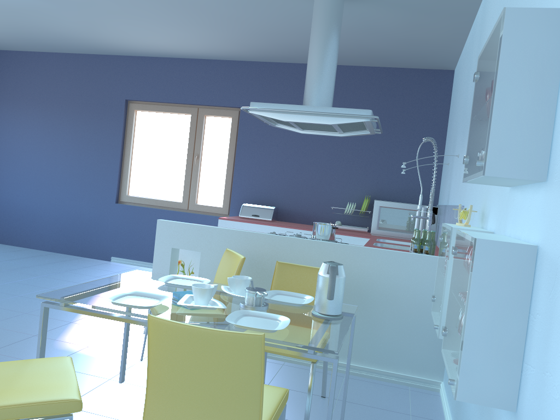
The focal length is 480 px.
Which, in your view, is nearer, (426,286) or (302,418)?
(302,418)

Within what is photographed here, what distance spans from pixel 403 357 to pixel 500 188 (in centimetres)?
145

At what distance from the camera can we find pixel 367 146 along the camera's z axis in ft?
16.9

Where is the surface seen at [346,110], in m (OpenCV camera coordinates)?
(0.42, -0.62, 3.04)

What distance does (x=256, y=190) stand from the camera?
546 cm

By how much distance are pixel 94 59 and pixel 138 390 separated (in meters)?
4.70

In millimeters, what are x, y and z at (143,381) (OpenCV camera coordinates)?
(-730, 914, 2586)

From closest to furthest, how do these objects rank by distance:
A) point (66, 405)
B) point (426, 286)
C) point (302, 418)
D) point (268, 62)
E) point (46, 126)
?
1. point (66, 405)
2. point (302, 418)
3. point (426, 286)
4. point (268, 62)
5. point (46, 126)

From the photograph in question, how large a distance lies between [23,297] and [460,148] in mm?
3609

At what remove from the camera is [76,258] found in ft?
19.2

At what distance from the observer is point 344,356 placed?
3036mm

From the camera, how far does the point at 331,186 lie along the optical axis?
5.25m

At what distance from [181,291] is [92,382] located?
0.81m

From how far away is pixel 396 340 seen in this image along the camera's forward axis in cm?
296

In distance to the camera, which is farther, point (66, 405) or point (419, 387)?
point (419, 387)

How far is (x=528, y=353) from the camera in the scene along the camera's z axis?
1.26 metres

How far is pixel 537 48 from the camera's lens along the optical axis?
4.18 ft

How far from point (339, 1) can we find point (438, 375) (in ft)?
8.14

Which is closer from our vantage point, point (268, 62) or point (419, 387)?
point (419, 387)

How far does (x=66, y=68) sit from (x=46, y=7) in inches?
68.6

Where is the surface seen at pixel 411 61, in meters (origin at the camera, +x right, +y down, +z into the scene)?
(1.30, -1.47, 4.80)

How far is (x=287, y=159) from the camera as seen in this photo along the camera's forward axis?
211 inches

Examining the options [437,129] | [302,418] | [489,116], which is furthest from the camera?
[437,129]
